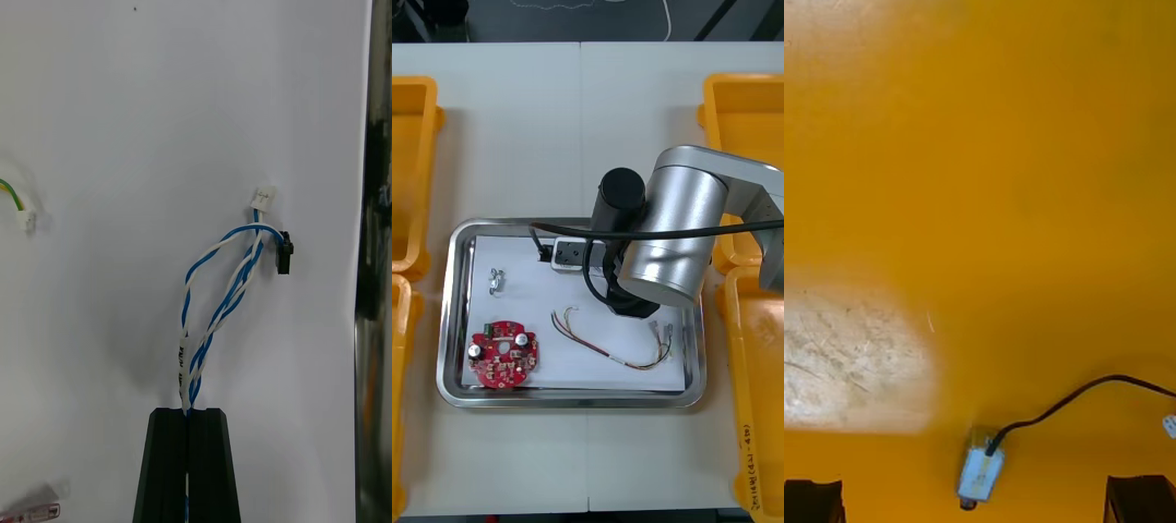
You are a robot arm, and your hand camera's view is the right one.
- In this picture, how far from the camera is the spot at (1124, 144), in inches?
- 5.8 in.
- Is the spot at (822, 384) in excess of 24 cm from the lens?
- No.
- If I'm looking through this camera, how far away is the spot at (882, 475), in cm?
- 19.7 cm.
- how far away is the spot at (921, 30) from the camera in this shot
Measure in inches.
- 5.3 in.
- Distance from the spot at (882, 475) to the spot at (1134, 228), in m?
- 0.116 m.
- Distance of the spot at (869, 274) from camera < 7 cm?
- No.
